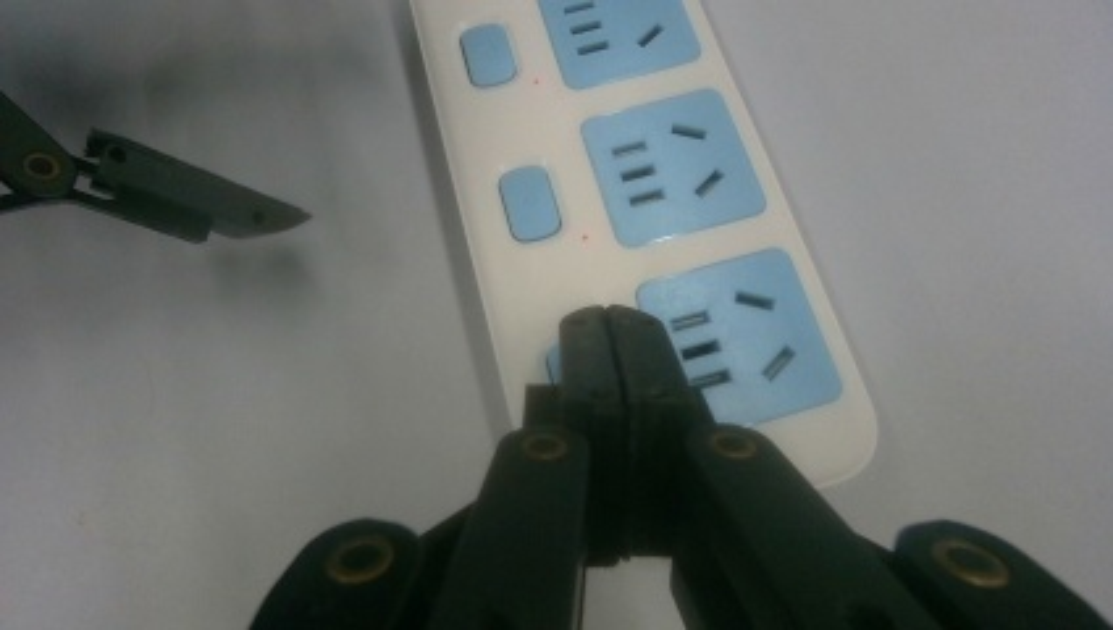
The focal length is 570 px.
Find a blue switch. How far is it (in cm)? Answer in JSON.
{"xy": [484, 40], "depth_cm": 14.2}
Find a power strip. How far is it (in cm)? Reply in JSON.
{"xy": [623, 203], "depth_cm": 12.7}
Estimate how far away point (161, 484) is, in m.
0.144
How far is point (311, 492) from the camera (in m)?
0.142
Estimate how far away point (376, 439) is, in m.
0.145
